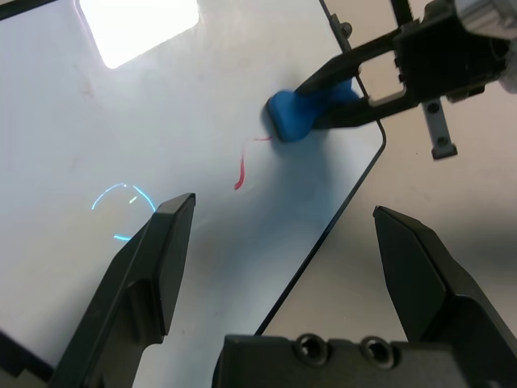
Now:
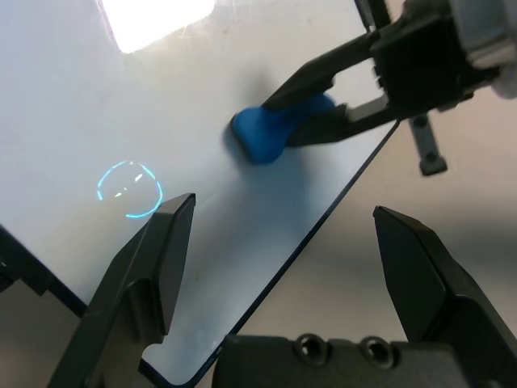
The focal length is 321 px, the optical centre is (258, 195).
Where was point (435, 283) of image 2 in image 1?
on the gripper
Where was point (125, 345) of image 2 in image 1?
on the gripper
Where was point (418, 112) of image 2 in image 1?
moved
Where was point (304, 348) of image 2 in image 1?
on the gripper
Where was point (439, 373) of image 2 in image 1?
on the gripper
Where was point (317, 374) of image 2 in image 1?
on the gripper
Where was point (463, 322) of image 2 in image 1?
on the gripper
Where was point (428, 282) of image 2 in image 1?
on the gripper
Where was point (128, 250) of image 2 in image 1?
on the gripper
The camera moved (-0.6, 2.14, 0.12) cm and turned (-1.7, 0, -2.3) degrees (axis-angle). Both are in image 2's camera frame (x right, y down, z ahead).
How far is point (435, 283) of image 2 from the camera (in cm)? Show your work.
In image 1: it moves with the camera, so can't triangulate
Depth ≈ 8.4 cm
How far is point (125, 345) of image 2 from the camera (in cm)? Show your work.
In image 1: it moves with the camera, so can't triangulate
Depth ≈ 7.3 cm
